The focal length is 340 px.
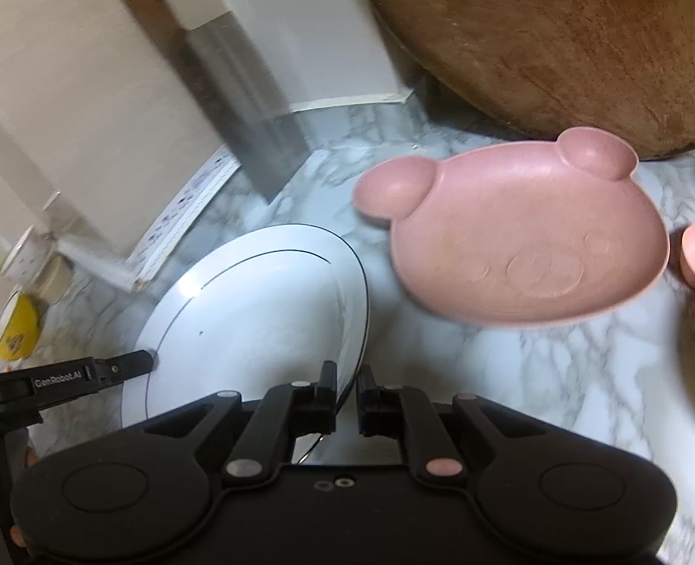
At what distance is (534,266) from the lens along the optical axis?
200mm

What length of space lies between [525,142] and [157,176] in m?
0.307

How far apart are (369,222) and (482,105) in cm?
14.8

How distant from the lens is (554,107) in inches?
8.70

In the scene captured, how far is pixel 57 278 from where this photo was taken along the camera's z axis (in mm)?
436

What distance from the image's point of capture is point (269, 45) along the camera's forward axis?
0.283m

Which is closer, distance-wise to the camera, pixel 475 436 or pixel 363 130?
pixel 475 436

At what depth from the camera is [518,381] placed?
16.8 centimetres

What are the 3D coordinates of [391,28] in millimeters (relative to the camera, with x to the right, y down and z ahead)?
(35, -205, 216)

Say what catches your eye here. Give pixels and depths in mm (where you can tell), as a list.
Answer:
- cleaver [244,113]: 291 mm
- white plate [253,318]: 218 mm
- large round wooden board [558,49]: 175 mm
- yellow bowl [16,332]
- marble counter [581,382]: 152 mm
- pink bear-face plate [526,245]: 211 mm

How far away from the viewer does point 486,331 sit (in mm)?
192

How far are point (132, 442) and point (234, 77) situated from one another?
12.58 inches

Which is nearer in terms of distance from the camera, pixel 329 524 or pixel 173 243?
pixel 329 524

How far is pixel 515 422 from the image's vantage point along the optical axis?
7.2cm

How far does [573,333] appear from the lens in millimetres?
170

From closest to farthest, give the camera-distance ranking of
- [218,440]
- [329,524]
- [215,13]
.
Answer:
[329,524], [218,440], [215,13]

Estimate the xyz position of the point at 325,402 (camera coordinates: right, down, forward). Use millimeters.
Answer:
(-7, 36, 98)

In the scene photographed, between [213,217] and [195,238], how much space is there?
2.7 centimetres
